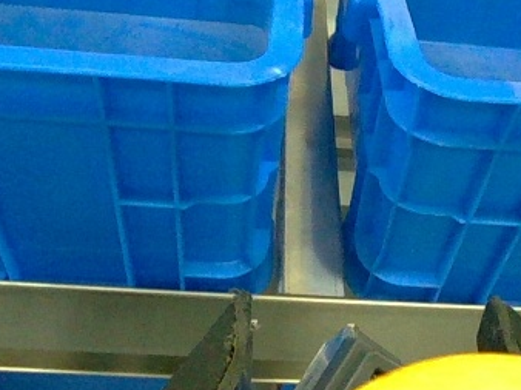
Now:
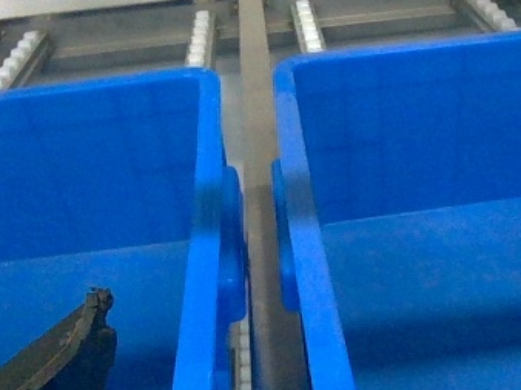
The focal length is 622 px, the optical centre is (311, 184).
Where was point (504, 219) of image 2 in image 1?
[519, 64]
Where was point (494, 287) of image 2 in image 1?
hidden
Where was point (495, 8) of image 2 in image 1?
out of view
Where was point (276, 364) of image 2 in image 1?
[303, 126]
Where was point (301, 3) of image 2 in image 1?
out of view
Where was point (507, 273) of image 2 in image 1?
hidden
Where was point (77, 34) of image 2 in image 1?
out of view
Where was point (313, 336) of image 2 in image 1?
[388, 24]
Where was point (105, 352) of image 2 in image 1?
on the gripper
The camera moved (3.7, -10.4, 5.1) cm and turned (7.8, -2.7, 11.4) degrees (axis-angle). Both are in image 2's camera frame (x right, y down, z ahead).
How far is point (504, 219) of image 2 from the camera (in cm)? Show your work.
Match in image 1: (519, 64)
Lens distortion: small
Corrected for the turn = (519, 64) rotated by (-7.8, 2.7, -11.4) degrees = (528, 107)
Shift in y = 107 - 219 = -112 px
Pixels from centre = 107 - 184 = -77 px
Depth = (focal length × move down - pixels from centre × move ahead) / shift = (622 × (-10.4) - (-77) × 5.1) / (-112) = (-6468.8 - (-392.7)) / (-112) = -6076.1 / (-112) = 54.3 cm
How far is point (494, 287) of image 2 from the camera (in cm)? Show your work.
Match in image 1: hidden, so can't triangulate
Depth by eye ≈ 48.3 cm
